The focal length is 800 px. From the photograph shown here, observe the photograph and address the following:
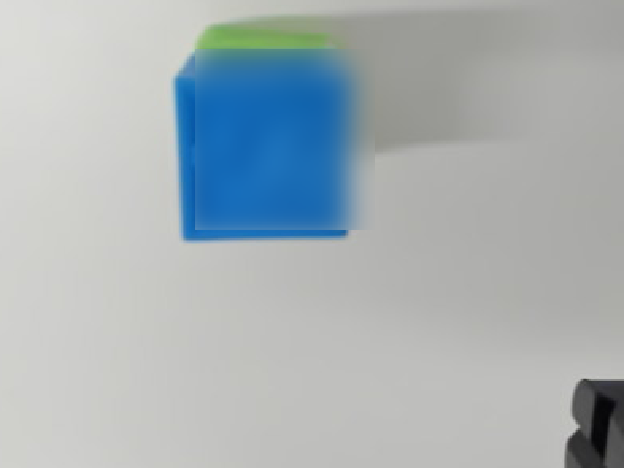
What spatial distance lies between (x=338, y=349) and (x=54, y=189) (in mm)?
151

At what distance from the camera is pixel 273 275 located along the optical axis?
1.217 ft

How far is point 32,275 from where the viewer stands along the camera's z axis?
1.199 ft

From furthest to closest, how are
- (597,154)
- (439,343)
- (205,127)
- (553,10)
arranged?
(439,343) > (597,154) > (553,10) > (205,127)

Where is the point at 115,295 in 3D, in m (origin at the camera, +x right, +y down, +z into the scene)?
(-0.091, 0.029, 0.371)

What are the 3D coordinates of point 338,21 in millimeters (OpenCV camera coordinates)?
(11, -89, 333)

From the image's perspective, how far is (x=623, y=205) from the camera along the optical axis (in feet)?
1.202

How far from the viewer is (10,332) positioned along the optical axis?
14.75 inches

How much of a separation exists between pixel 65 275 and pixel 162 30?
12.1cm

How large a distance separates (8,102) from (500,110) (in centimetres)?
21.2

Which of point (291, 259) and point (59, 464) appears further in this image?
point (59, 464)

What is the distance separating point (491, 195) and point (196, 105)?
17.0 centimetres

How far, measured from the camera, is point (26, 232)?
0.358 metres

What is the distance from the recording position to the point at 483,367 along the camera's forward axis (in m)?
0.391

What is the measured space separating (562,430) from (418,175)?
149mm

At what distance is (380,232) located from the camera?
366 mm

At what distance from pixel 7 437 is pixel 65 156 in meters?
0.147

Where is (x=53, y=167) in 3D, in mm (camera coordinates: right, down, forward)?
(-114, -29, 349)

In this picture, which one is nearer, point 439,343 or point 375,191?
point 375,191

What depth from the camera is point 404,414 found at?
1.308 feet

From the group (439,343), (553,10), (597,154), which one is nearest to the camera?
(553,10)

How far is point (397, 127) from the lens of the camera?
0.349 metres

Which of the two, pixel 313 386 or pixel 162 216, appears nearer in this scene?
pixel 162 216
